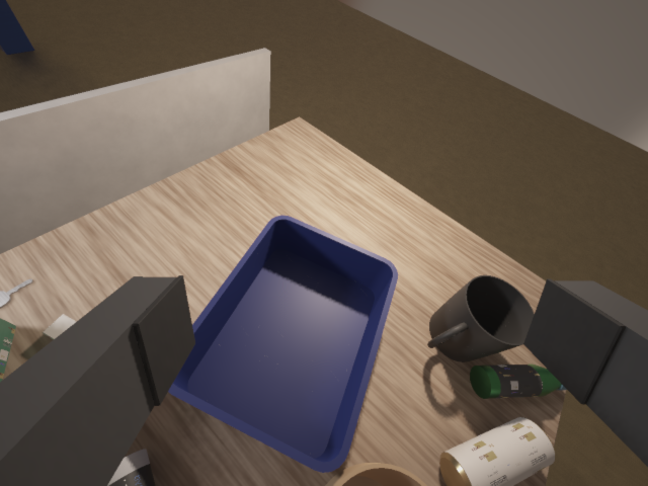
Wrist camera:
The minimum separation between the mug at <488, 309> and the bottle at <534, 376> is 0.8 cm.
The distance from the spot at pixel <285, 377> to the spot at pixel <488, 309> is 32.8 cm.
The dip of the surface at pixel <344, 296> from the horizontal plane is 0°.
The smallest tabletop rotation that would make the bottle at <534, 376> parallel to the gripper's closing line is 3°.
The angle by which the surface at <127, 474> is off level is 28°.
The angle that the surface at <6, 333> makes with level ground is 90°.
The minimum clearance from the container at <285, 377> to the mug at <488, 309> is 7.4 cm.
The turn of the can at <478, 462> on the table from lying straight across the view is 17°.
